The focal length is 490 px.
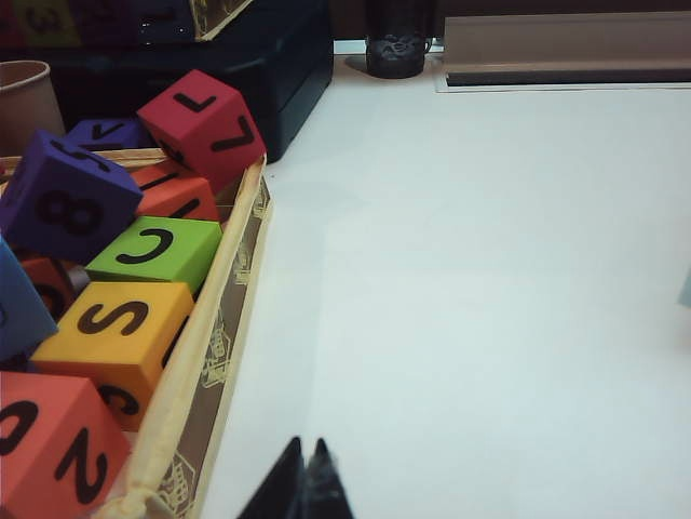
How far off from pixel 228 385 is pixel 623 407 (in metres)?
0.19

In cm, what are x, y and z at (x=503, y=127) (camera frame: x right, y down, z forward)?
(14.7, -13.2, 48.4)

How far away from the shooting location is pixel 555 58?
63.1 cm

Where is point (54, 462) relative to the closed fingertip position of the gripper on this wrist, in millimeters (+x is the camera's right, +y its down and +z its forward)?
(-96, 32, 77)

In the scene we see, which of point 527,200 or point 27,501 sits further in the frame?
point 527,200

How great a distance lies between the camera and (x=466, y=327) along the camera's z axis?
27.6 centimetres

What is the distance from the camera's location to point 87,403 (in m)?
0.19

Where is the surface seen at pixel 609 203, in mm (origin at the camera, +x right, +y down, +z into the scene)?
(191, -43, 370)

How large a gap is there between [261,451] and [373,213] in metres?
0.20

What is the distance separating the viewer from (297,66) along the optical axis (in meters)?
0.46

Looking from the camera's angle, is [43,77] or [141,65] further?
[141,65]

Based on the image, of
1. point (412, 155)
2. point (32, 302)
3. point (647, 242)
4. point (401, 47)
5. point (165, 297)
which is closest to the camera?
point (32, 302)

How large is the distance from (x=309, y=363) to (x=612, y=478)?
0.483ft

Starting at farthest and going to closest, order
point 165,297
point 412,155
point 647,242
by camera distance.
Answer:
point 412,155
point 647,242
point 165,297

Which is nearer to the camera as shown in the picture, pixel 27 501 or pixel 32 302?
pixel 27 501

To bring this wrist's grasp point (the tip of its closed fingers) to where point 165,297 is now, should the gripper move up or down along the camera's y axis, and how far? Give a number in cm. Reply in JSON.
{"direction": "up", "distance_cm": 2.1}

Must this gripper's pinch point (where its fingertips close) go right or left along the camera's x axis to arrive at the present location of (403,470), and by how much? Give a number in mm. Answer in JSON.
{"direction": "right", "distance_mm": 30}

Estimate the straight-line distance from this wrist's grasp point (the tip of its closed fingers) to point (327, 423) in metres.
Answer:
0.14

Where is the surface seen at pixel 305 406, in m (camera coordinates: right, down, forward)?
(-0.024, 0.071, 0.240)

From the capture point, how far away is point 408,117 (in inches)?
20.23

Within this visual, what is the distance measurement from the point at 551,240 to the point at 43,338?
299 mm

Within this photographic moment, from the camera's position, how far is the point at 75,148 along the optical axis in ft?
0.90

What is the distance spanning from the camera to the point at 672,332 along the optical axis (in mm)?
267

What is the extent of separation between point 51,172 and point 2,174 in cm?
13.8

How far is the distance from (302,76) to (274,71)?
0.08 meters

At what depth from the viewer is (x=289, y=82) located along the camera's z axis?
444 millimetres

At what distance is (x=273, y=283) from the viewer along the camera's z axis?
31.2cm
